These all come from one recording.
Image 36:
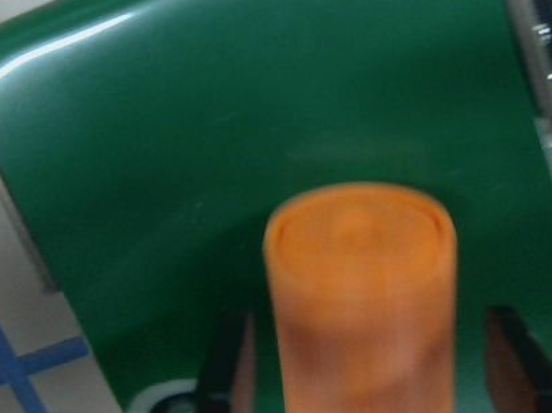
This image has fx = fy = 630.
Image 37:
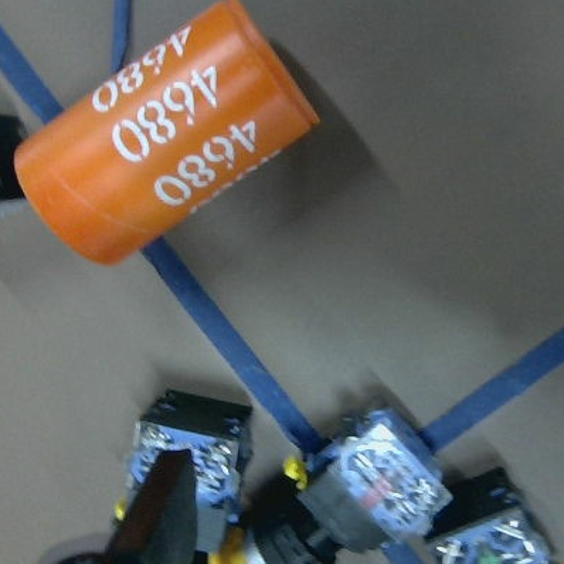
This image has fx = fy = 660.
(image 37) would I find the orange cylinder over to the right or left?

Left.

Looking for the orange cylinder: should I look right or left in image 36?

Right.

